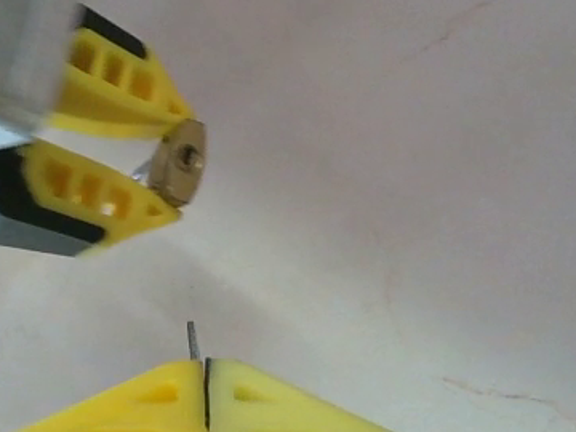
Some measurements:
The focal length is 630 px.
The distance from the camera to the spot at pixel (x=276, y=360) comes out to 0.28 metres.
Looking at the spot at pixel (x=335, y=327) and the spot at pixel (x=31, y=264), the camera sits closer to the spot at pixel (x=335, y=327).
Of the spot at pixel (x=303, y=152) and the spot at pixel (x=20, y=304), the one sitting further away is the spot at pixel (x=20, y=304).
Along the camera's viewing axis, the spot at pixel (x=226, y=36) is 0.37 metres out.
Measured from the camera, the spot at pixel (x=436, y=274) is 0.26 metres away.
